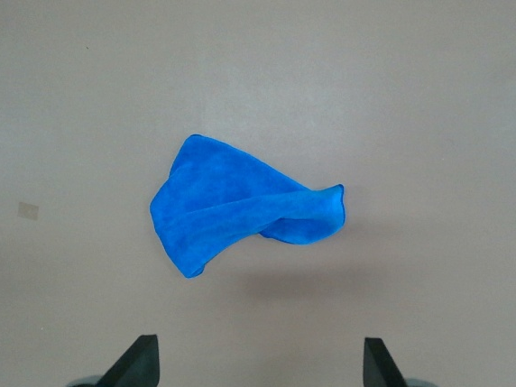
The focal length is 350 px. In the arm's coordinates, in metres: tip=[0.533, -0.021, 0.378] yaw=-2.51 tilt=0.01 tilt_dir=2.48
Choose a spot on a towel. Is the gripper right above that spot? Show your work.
Towel: at (219, 198)
Spot straight below the gripper: (277, 225)
Error right in the picture ~ -0.088 m
Error up in the picture ~ 0.043 m
Picture right, in the arm's axes = (cos(yaw), sin(yaw)) = (cos(-2.51), sin(-2.51)) = (-0.807, -0.590)
Picture up, in the arm's axes = (-sin(yaw), cos(yaw)) = (0.590, -0.807)
Move = error right * picture right + error up * picture up = -0.088 * (-0.807, -0.590) + 0.043 * (0.590, -0.807) = (0.096, 0.017) m
Goal = tip + move = (0.533, -0.021) + (0.096, 0.017) = (0.629, -0.004) m
Length of the move = sqrt(0.096**2 + 0.017**2) = 0.097 m
Lined up (within 0.02 m)? 0.097 >= 0.02, so no
